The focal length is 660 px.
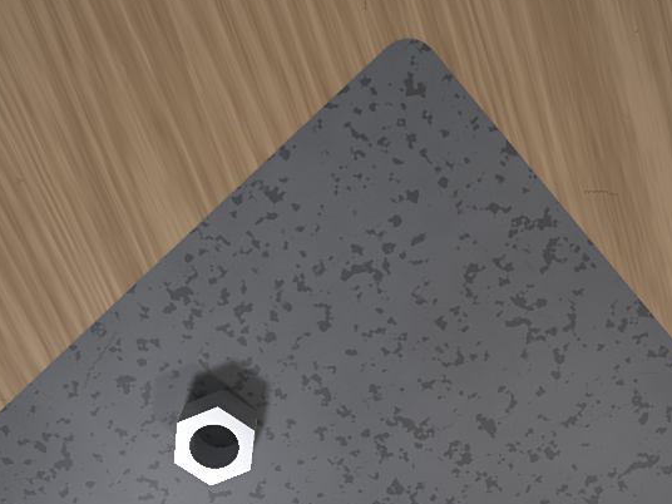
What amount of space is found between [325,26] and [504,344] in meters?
0.12

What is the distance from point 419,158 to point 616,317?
3.48 inches

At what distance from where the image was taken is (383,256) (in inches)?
8.63

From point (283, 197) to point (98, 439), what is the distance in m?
0.11

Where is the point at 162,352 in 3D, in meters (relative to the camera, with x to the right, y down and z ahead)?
(-0.060, 0.035, 0.225)

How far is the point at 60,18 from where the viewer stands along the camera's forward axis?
0.20 m

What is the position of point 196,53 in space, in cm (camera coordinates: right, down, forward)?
(-4.3, -6.1, 20.2)

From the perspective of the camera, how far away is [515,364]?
230 mm

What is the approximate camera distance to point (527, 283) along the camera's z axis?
0.22 m

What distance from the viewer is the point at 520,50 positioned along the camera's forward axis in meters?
0.20

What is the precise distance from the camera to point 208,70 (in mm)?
203

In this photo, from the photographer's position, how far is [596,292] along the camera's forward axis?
22.5 centimetres

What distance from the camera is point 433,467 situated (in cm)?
23.9

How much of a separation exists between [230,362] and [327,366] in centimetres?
3.4

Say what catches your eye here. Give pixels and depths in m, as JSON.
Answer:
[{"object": "nut", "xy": [206, 454], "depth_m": 0.228}]
